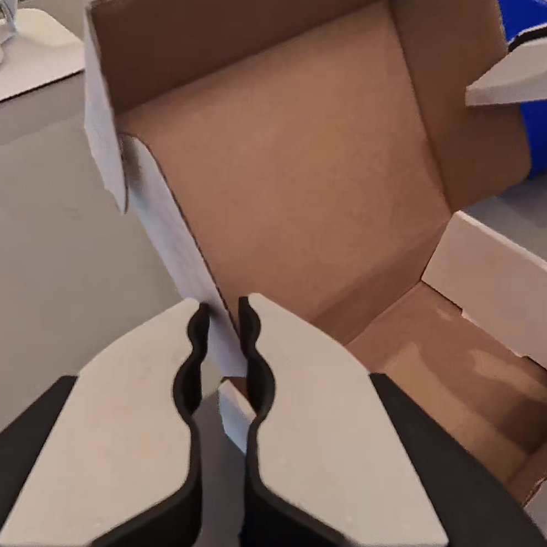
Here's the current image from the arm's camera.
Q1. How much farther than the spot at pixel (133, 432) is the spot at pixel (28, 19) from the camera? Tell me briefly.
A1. by 428 millimeters

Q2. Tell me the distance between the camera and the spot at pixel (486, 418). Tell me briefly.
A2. Approximately 219 millimeters.

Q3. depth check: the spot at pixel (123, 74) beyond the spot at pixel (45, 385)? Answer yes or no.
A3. No

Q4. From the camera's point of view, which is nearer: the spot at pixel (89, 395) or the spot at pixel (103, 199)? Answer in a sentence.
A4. The spot at pixel (89, 395) is nearer the lens.

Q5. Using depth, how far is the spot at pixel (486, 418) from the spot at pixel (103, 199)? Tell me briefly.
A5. Close to 278 millimeters.

